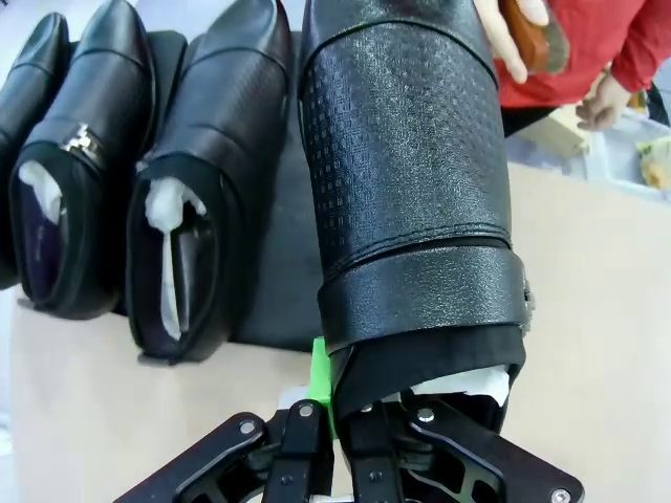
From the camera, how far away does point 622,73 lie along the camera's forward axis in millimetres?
415

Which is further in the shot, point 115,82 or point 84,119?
point 115,82

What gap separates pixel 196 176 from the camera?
0.19 m

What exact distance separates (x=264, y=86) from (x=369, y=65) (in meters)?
0.14

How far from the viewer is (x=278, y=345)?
291 millimetres

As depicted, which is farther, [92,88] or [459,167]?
[92,88]

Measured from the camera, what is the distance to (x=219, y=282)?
8.15 inches

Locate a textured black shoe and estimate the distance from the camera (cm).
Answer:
[409, 178], 10.4 cm

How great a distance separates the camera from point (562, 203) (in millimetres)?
370

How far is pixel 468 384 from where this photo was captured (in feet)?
0.34

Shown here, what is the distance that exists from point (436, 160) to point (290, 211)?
0.626 feet

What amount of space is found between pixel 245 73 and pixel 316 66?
0.13 metres

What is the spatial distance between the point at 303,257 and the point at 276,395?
0.15 metres

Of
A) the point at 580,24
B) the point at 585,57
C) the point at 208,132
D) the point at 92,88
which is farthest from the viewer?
the point at 585,57

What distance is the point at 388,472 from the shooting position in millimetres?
76

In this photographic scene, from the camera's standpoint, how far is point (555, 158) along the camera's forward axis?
136.2 cm

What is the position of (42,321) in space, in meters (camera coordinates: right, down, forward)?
(-0.351, 0.076, 0.353)

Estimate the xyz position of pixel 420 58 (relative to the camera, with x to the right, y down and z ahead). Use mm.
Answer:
(27, -63, 107)

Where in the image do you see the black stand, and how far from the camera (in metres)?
[278,283], 0.289 metres
